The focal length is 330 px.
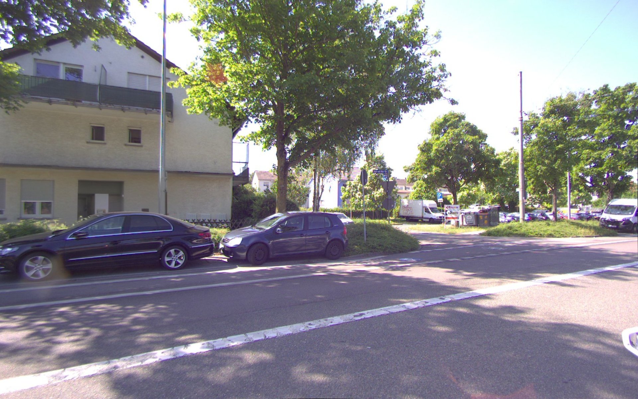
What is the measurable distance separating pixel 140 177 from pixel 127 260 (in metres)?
10.4

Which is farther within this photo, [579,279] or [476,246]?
[476,246]

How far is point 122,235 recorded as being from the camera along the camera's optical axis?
25.7 feet

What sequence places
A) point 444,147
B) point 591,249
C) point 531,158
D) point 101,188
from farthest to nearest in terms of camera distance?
point 444,147, point 531,158, point 101,188, point 591,249

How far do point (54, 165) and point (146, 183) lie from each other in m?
3.72

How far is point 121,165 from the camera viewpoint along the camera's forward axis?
1650cm

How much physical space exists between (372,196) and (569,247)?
1368 inches

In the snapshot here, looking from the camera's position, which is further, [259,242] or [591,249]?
[591,249]

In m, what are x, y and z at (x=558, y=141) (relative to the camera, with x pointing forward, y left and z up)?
(21.78, -15.80, 3.84)

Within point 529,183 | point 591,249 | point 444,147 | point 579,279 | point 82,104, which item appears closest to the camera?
point 579,279

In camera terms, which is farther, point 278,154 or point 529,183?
point 529,183

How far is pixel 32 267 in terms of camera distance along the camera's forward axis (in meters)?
7.05

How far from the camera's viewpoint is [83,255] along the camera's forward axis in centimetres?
741

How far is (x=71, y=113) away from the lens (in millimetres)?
15741

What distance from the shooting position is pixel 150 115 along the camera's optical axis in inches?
654

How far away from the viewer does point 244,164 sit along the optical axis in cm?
1974

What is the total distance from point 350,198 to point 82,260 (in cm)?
3979

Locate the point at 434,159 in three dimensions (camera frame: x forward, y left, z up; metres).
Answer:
(29.35, -10.13, 3.65)

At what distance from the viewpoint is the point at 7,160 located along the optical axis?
14.8 m

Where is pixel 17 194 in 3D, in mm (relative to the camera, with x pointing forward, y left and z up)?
(14947, 13882, 321)

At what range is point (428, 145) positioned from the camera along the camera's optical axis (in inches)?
1130

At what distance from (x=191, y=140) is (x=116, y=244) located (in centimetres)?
1108

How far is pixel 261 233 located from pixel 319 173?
12.8 m
